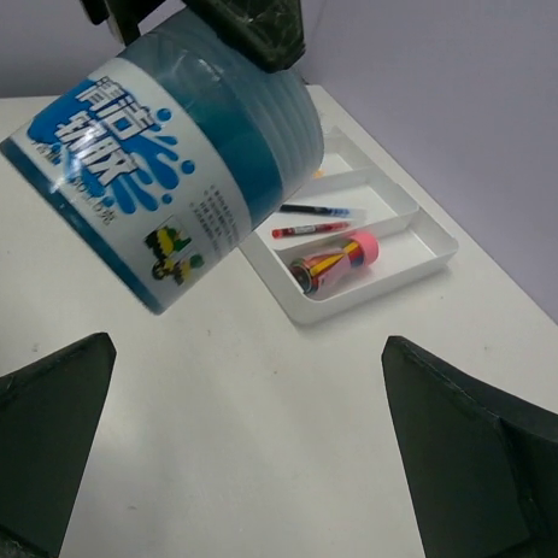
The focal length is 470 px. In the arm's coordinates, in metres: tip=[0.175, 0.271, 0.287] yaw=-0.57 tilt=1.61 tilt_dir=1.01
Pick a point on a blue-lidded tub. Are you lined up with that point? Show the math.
Blue-lidded tub: pixel (165, 157)
Spot straight below the gripper: (164, 553)
Error right in the picture ≈ -0.032 m
Error up in the picture ≈ 0.014 m
Picture right, in the arm's axes = (cos(yaw), sin(yaw)) = (cos(-0.57), sin(-0.57)) = (0.842, -0.540)
Picture up, in the arm's axes = (-sin(yaw), cos(yaw)) = (0.540, 0.842)
Move = error right * picture right + error up * picture up = -0.032 * (0.842, -0.540) + 0.014 * (0.540, 0.842) = (-0.019, 0.029) m
Goal = tip + move = (0.175, 0.271) + (-0.019, 0.029) = (0.156, 0.300) m
Length of the move = sqrt((-0.019)^2 + 0.029^2) = 0.035 m
Lined up (within 0.02 m)? 0.035 >= 0.02, so no
